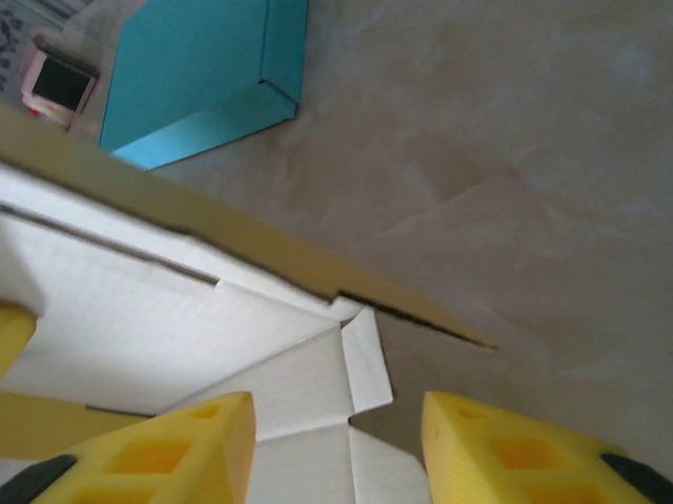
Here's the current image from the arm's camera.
The distance from the camera to the spot at (605,467) comes out to 6.0cm.
The camera is separated from the spot at (465,271) by 16.3cm.
The spot at (143,432) has a depth from the camera of 7.1cm.
The spot at (393,366) sits 17.3cm from the camera.
The estimated depth of the spot at (7,295) from the camera is 12.0cm.
Seen from the camera, the spot at (528,111) lies at a depth of 16.0cm.
In this image, the depth of the spot at (522,237) is roughly 15.2cm.
The real-world distance between the spot at (522,237) and the spot at (393,366) is approximately 7.2cm.
